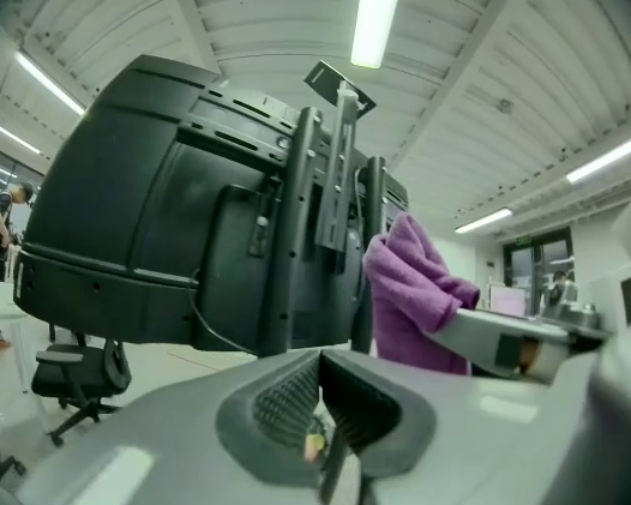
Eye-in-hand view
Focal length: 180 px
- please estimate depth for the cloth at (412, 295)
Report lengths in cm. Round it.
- 11 cm
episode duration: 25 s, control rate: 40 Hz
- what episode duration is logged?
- The logged episode duration is 25 s.
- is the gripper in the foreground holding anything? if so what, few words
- nothing, as far as I can see
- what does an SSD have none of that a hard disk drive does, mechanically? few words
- moving parts, like spinning platters
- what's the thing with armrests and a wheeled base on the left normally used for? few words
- sitting at a desk
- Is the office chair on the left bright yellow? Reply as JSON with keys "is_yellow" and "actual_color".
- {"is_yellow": false, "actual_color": "black"}
